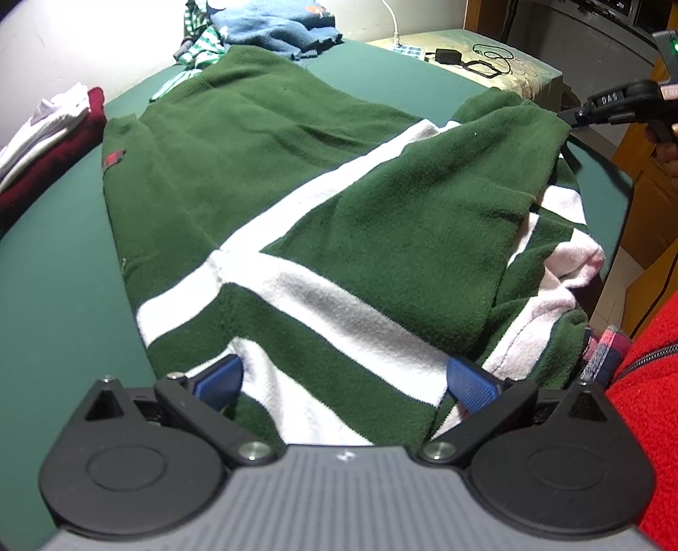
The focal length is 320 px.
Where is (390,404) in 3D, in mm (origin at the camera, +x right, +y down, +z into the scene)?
(20, 57, 141)

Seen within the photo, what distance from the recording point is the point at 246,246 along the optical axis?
19.9cm

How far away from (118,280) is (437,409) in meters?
0.236

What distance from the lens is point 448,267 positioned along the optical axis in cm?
17.9

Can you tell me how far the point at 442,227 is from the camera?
19.9 cm

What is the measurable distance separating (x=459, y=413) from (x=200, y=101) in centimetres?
43.3

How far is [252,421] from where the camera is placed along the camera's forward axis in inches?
5.48

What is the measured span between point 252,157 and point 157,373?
0.620 ft

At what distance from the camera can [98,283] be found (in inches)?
7.69

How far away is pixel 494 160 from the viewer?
9.00 inches

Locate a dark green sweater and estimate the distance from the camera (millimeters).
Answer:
(263, 170), 240 millimeters

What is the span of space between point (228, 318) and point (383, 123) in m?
0.217

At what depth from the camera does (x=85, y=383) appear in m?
0.153

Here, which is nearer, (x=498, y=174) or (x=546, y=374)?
(x=546, y=374)

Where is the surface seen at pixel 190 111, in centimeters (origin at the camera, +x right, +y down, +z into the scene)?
(-19.8, -21.4, 31.5)

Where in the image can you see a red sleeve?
(653, 382)

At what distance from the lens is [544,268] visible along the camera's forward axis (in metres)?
0.165

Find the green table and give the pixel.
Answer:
(55, 271)

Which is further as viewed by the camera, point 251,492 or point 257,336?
point 257,336

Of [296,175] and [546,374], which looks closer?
[546,374]
